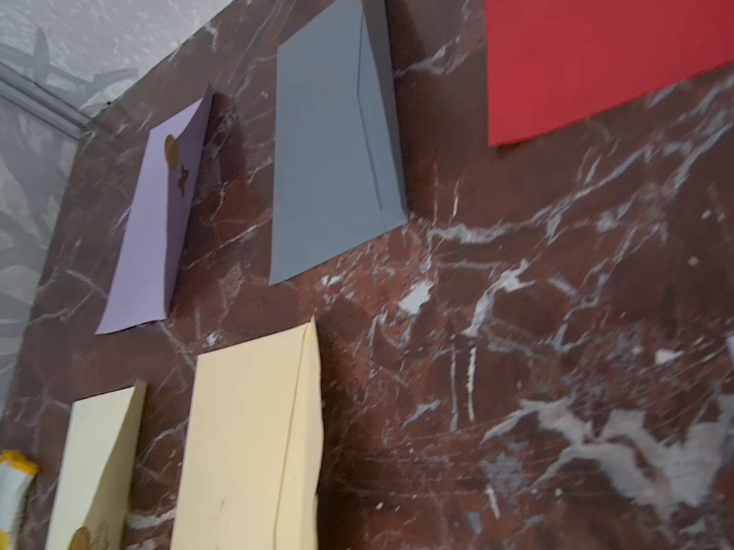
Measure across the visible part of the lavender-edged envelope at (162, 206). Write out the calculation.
Physical size ≈ 21.8 cm
Edges: (130, 326), (190, 105)
Size in the image = √((190 − 130)² + (326 − 105)²) = 229 px
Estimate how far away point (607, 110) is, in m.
0.22
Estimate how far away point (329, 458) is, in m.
0.25
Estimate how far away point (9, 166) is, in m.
0.61
